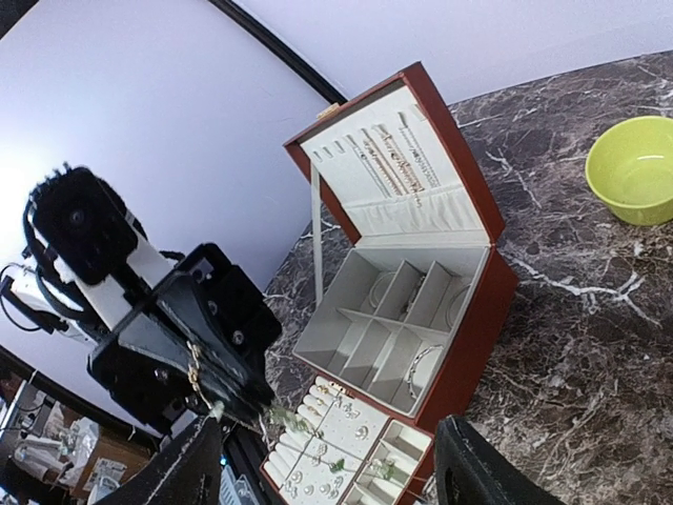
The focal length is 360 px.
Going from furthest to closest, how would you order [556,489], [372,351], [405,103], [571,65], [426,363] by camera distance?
[571,65] > [372,351] > [426,363] > [405,103] > [556,489]

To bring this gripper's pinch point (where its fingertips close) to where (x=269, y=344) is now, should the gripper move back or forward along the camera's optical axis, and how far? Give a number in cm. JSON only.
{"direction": "forward", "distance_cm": 10.7}

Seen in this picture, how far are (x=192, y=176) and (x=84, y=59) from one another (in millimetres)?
409

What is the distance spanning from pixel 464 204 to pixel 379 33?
0.514 meters

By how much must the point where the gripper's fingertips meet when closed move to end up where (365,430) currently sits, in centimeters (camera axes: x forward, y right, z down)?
(23.5, 3.8, 12.4)

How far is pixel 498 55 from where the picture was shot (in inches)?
20.44

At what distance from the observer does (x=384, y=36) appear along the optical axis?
639 millimetres

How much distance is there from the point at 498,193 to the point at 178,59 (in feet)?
2.523

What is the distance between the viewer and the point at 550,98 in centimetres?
43.2

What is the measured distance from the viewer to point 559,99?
1.359 ft

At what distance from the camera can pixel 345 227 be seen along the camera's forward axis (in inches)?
19.47

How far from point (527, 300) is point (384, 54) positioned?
2.004 ft

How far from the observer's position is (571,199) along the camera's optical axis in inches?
12.71

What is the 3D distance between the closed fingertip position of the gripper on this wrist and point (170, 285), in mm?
110

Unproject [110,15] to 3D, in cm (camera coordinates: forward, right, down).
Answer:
(64.0, -52.9, -58.3)

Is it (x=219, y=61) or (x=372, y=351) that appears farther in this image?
(x=219, y=61)

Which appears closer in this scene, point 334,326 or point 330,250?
point 334,326

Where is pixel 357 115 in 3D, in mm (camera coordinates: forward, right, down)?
(342, 30, -138)

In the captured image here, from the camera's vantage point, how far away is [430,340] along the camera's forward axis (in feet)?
1.173

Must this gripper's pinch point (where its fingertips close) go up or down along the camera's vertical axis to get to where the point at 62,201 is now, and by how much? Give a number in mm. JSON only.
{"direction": "up", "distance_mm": 74}

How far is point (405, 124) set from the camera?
30.8 centimetres

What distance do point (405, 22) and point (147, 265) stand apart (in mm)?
647

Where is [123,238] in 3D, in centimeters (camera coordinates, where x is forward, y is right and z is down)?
(15.0, -9.5, -0.7)

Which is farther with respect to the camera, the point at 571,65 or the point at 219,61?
the point at 219,61

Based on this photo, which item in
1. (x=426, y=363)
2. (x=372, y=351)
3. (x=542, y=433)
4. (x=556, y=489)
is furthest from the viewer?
(x=372, y=351)

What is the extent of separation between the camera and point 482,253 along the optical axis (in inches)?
12.49

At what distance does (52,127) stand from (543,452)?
983 millimetres
